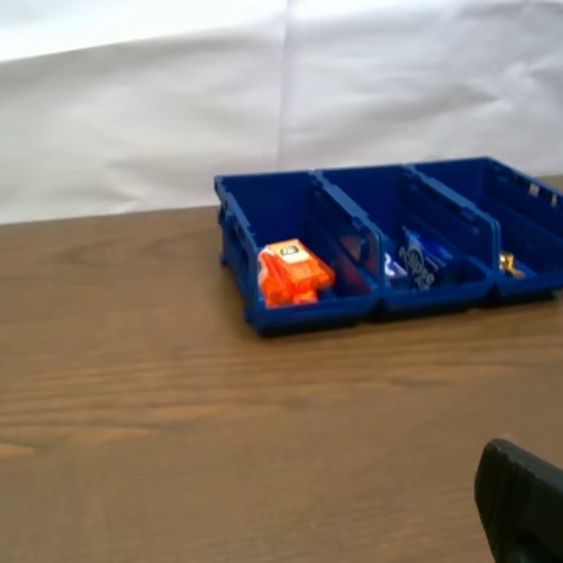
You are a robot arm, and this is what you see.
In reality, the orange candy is 6 cm wide.
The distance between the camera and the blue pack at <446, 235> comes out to 45 cm.
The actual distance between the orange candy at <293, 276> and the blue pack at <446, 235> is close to 15 cm.
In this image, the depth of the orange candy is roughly 41 cm.
